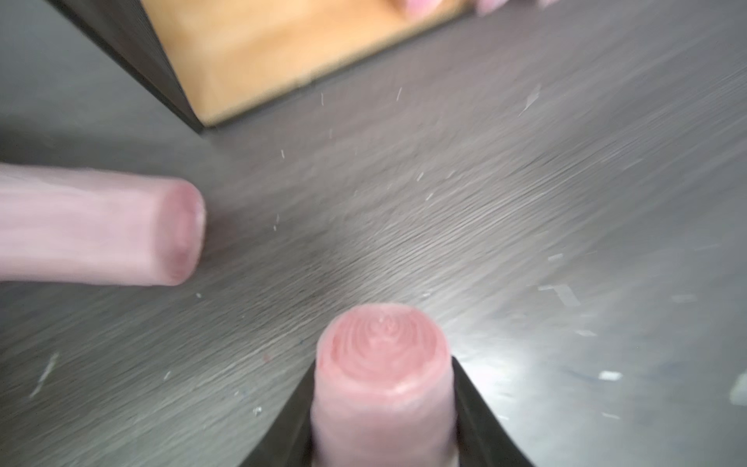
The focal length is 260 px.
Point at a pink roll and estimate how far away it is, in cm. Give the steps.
Pixel: (92, 226)
Opposite edges: (98, 283), (103, 171)
Span in the image = √((103 - 98)² + (283 - 171)²) = 112 px
Actual span ≈ 5.0 cm
Depth = focal length · actual span / span in the image = 260 · 5.0 / 112 = 11.6 cm
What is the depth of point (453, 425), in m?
0.073
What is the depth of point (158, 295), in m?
0.148
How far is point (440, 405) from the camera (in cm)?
6.9
